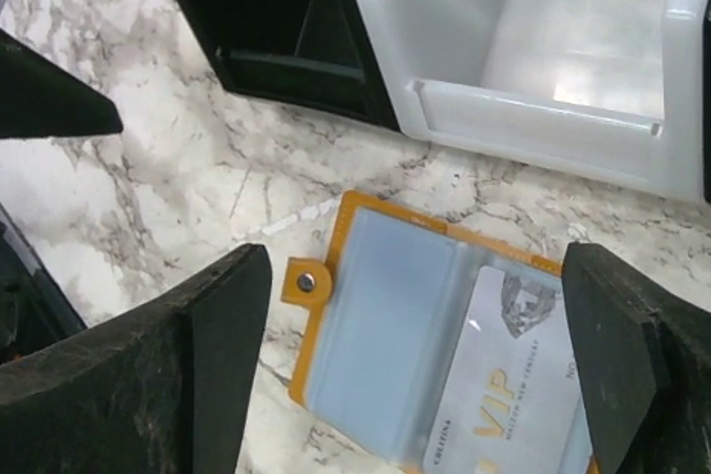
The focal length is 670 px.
Q1. To center the gripper on the white bin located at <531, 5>, go left or right? Answer in a sentence.
A1. Compared with the jaws, the white bin is off to the right.

Q2. Identify whether the pale credit card located at <499, 433> is left or right of the gripper in the image. Answer in a sentence.
A2. The pale credit card located at <499, 433> lies to the gripper's right.

Q3. how far do the fingers have to go forward to get to the white bin
Roughly is fine. Answer in a sentence.
A3. The forward offset of the white bin from the gripper's fingertips along the gripper's axis is 155 millimetres.

